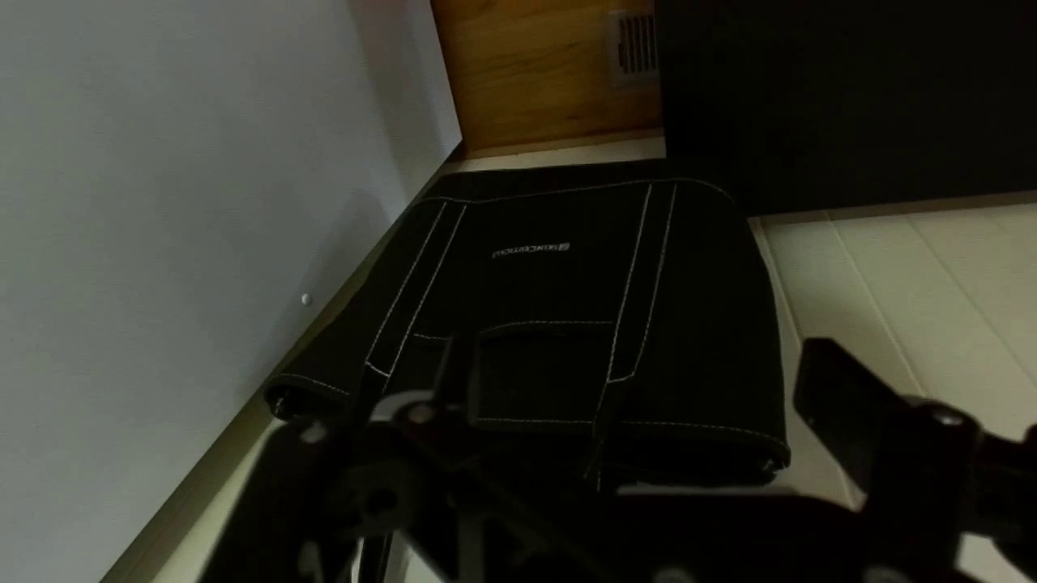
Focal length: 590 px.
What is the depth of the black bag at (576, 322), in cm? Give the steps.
Actual span ≈ 40.5 cm
Edges: (333, 322), (776, 322)
Span in the image = 776 - 333 = 443 px
Depth = focal length * actual span / span in the image = 590 * 40.5 / 443 = 53.9 cm
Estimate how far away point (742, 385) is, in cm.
42.5
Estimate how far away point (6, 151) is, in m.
0.382
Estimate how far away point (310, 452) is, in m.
0.101
